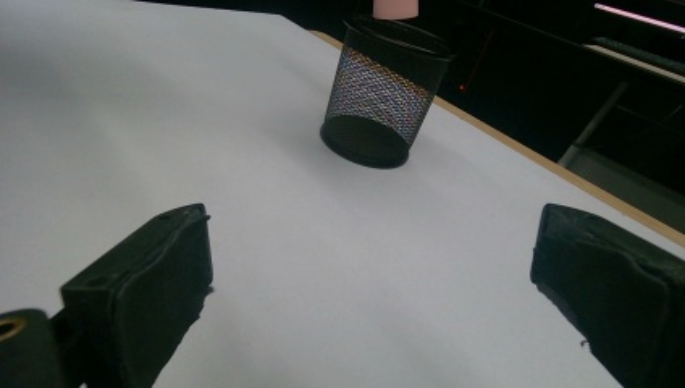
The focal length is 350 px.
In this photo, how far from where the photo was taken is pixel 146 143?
237 millimetres

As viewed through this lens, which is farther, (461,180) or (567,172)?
(567,172)

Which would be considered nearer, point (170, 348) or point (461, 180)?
point (170, 348)

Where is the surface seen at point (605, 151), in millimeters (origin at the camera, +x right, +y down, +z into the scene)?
(1064, -173, 1408)

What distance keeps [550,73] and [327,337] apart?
1669 mm

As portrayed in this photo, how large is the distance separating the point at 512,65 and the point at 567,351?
5.637 feet

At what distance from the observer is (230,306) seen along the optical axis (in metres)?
0.16

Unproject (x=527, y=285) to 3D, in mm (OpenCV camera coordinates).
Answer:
(118, 58, 222)

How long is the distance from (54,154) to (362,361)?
20.9 centimetres

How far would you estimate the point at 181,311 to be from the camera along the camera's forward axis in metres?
0.07

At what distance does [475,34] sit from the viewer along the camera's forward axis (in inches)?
69.81

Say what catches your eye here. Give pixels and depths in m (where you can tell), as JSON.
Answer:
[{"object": "cup", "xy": [383, 97], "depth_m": 0.259}, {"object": "pink handle", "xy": [396, 8]}]

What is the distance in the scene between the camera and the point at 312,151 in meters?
0.29

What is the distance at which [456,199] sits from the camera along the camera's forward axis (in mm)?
285

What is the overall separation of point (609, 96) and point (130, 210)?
1613 millimetres

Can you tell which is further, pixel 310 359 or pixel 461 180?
pixel 461 180

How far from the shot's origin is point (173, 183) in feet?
0.70

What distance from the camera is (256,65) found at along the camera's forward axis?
0.41 m
